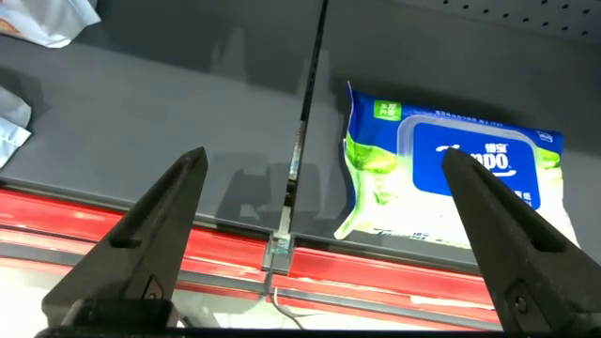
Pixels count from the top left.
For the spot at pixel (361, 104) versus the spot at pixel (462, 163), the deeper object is the spot at pixel (361, 104).
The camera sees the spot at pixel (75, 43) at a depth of 27.7 cm.
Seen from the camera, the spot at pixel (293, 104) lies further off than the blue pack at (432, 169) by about 6.2 cm.
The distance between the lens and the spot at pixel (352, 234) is 24.7 cm.
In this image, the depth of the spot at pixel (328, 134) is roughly 27.9 cm.
